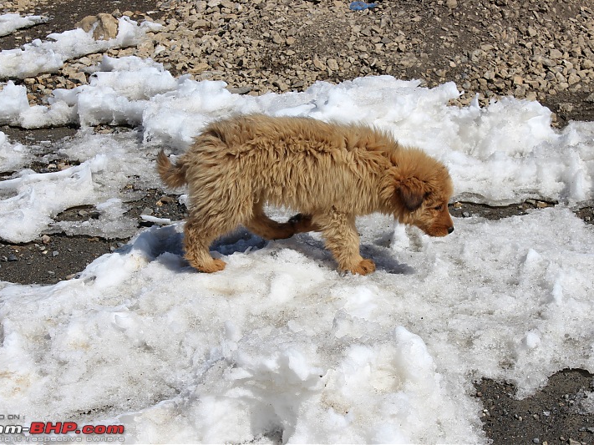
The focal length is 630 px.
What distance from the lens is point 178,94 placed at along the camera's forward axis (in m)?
8.84

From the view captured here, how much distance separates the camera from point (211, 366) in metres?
4.43

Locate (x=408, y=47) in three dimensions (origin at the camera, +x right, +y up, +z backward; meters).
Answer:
(1.73, 2.70, -9.65)

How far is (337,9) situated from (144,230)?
18.9ft

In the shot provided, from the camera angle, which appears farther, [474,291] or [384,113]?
[384,113]

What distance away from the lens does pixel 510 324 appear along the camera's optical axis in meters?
5.12

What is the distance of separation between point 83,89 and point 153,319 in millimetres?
5211

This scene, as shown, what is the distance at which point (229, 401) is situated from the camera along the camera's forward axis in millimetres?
4238

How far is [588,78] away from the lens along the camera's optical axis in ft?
29.9

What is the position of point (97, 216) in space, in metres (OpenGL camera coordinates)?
(-2.21, 0.06, -6.97)

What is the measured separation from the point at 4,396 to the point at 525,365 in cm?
384

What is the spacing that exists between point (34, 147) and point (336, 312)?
521 centimetres

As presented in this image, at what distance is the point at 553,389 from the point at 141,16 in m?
9.81

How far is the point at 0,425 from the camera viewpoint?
13.8 feet

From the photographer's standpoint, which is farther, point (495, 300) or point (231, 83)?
point (231, 83)

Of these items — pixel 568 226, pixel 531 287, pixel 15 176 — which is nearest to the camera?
pixel 531 287

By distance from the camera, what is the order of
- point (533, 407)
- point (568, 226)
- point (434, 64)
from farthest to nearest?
1. point (434, 64)
2. point (568, 226)
3. point (533, 407)

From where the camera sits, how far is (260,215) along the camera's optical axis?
605cm

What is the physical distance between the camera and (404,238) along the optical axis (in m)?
6.35

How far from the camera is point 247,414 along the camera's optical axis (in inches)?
169

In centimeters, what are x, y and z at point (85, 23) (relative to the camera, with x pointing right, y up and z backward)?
(-376, 354, -1118)

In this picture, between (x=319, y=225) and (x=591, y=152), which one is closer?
(x=319, y=225)

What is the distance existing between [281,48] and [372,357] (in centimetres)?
665
